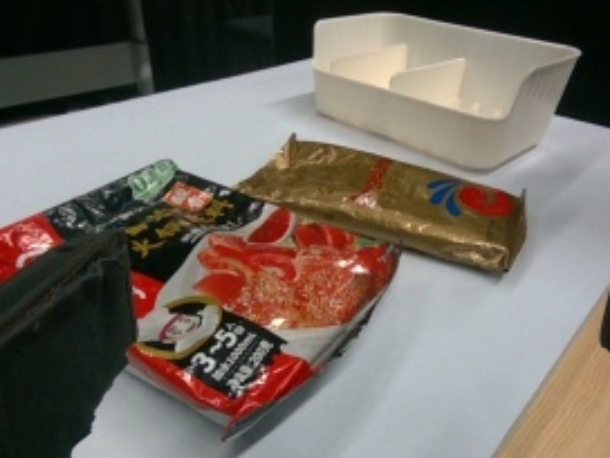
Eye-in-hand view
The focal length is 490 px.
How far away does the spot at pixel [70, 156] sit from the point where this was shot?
Around 43 cm.
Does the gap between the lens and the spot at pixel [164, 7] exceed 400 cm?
No.
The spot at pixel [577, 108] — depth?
Around 69 cm.
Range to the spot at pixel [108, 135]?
Around 47 cm.
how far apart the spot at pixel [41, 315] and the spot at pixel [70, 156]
Around 41 cm.
